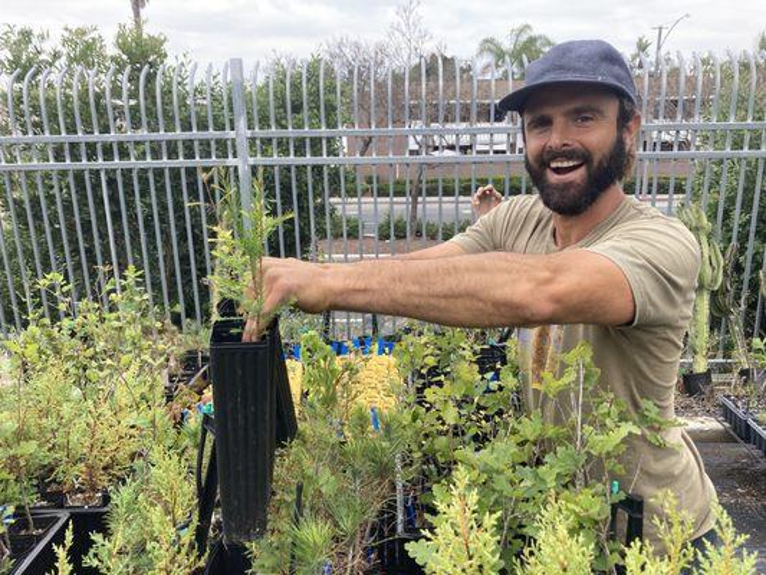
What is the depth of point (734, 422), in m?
3.70
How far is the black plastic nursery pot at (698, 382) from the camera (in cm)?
435.2
